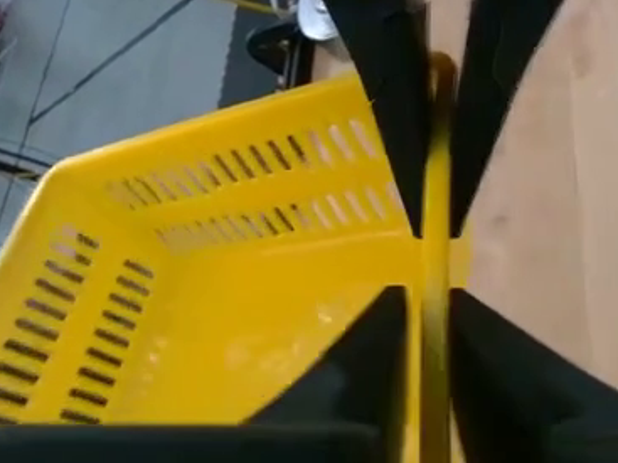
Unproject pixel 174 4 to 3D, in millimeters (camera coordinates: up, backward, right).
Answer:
(1238, -3044, -723)

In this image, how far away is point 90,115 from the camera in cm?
358.9

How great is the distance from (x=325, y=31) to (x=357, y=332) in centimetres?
42.9

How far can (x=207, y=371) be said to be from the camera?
209 millimetres

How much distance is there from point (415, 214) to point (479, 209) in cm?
24.0

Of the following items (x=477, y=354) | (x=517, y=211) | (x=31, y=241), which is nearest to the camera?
(x=477, y=354)

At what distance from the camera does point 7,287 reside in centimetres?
20.7

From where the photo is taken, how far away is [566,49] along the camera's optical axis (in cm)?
32.1

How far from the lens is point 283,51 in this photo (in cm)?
55.2

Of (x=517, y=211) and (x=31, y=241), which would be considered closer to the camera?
(x=31, y=241)

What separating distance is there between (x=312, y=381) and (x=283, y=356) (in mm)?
127

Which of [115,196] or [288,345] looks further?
[115,196]

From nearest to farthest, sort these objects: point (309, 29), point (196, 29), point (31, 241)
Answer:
point (31, 241), point (309, 29), point (196, 29)

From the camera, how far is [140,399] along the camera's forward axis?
221mm

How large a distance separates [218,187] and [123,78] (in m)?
3.407

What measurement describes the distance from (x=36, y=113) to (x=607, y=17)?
435.0 centimetres

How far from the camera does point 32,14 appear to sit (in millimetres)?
4870

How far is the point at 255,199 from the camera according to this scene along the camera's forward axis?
0.686 feet

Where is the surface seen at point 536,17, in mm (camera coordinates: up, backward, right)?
(36, -88, 38)

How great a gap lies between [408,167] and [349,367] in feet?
0.175

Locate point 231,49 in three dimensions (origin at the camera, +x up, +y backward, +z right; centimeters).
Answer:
(79.7, -243.0, -33.2)

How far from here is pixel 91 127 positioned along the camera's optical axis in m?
3.517

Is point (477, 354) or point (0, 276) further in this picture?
point (0, 276)
